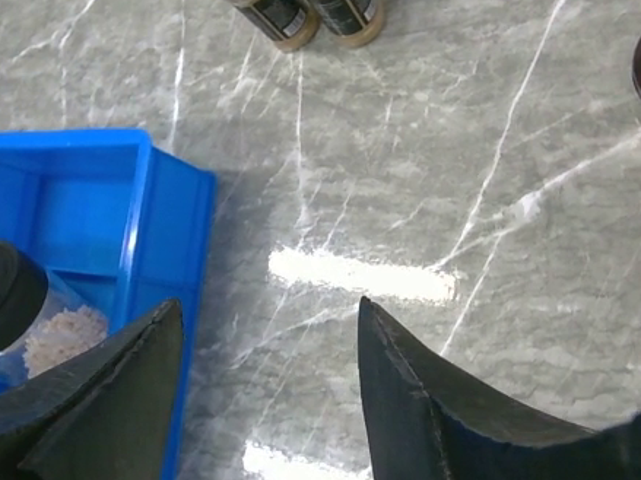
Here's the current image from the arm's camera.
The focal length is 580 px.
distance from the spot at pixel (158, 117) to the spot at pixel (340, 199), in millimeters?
176 mm

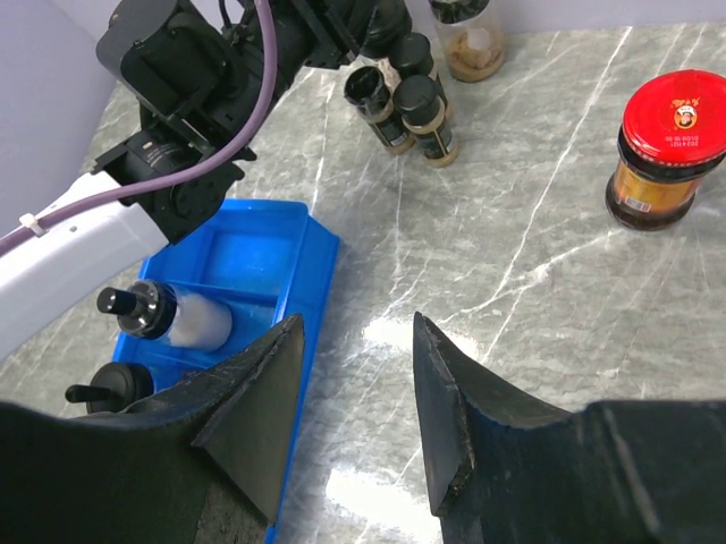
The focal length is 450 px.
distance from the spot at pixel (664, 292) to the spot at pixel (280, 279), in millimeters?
380 mm

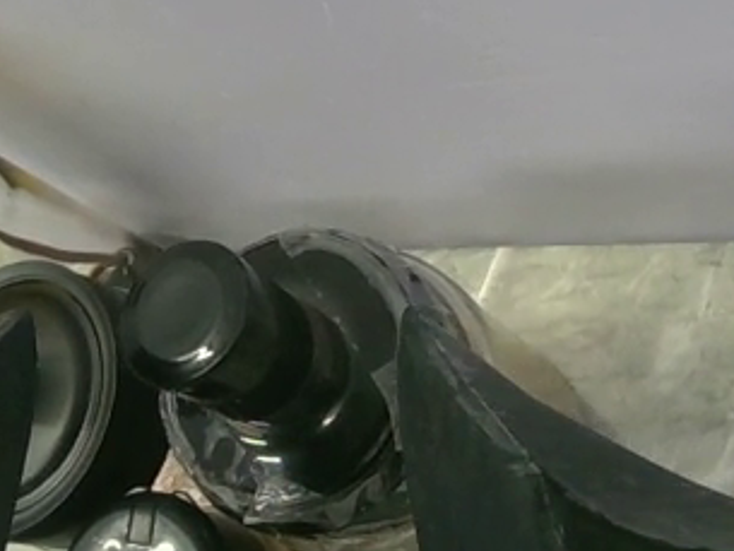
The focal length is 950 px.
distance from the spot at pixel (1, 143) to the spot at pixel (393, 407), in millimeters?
157 mm

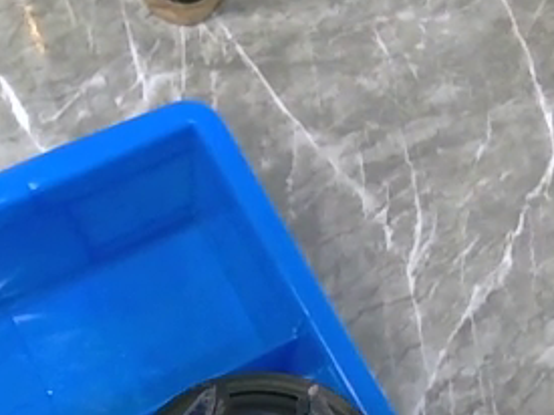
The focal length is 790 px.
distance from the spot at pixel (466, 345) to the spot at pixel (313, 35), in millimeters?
174 mm

